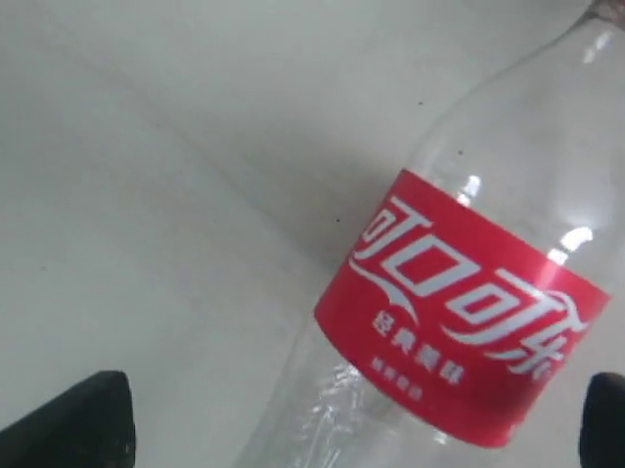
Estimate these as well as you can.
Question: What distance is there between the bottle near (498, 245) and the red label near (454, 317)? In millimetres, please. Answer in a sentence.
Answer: distance from the bottle near (498, 245) to the red label near (454, 317) is roughly 18 millimetres

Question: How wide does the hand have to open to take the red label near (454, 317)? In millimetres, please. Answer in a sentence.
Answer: The width of the red label near (454, 317) is 56 millimetres.

